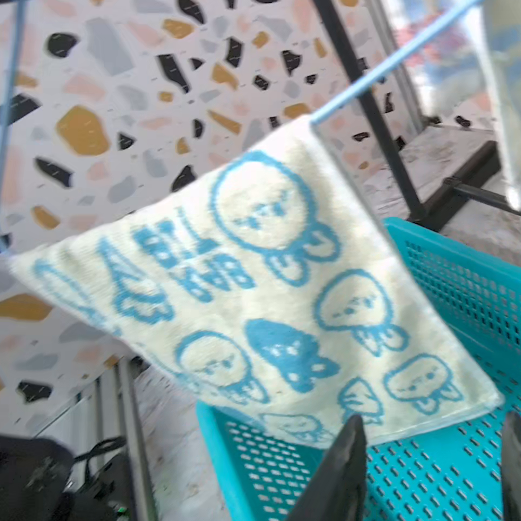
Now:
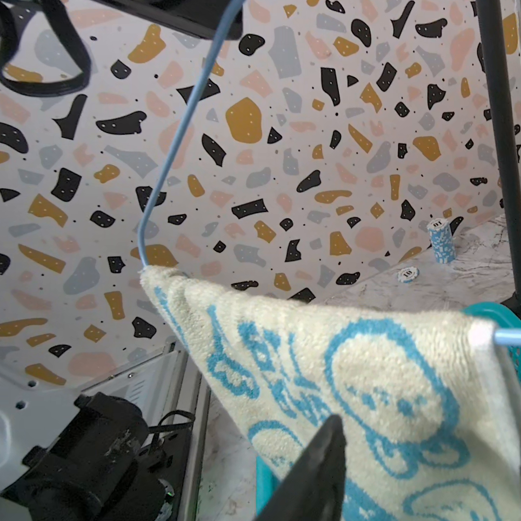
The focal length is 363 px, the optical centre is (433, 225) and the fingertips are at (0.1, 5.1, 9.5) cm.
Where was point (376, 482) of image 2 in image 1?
[287, 303]
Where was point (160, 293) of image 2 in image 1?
[42, 264]
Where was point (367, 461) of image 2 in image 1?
[273, 287]
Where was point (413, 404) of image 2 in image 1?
[281, 202]
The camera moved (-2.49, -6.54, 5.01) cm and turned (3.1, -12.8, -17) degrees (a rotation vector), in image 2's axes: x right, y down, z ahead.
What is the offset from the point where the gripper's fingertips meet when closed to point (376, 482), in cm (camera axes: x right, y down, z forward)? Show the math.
Same point in image 1: (287, 303)
Lens distortion: small
Without the rotation = (287, 303) rotated by (-3.1, 12.8, 17) degrees = (355, 285)
Shift in y = 285 − 482 = -197 px
Pixels from centre = 285 − 225 = 60 px
Depth = (focal length × move down − pixels from centre × move ahead) ÷ shift = (363 × (-6.54) − 60 × 5.01) ÷ (-197) = (-2374.02 − 300.6) ÷ (-197) = -2674.62 ÷ (-197) = 13.6 cm
Right of the camera ≈ -2.1 cm
Down from the camera ≈ 9.0 cm
Offset = (right, down, depth) − fingertips = (-2.1, 9.0, 13.6) − (0.1, 5.1, 9.5) = (-2.2, 3.9, 4.1) cm
Is that point where the fingertips would close? no
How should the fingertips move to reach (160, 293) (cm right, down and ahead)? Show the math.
Same point in image 1: (42, 264)
Lens distortion: small
Without the rotation = (42, 264) rotated by (-3.1, 12.8, 17) degrees = (187, 190)
Shift in y = 190 − 293 = -103 px
Pixels from centre = 190 − 225 = -35 px
Depth = (focal length × move down − pixels from centre × move ahead) ÷ shift = (363 × (-6.54) − (-35) × 5.01) ÷ (-103) = (-2374.02 − (-175.35)) ÷ (-103) = -2198.67 ÷ (-103) = 21.3 cm
Right of the camera ≈ -16.0 cm
Down from the camera ≈ 3.8 cm
Offset = (right, down, depth) − fingertips = (-16.0, 3.8, 21.3) − (0.1, 5.1, 9.5) = (-16.1, -1.3, 11.8) cm
Is that point where the fingertips would close? no
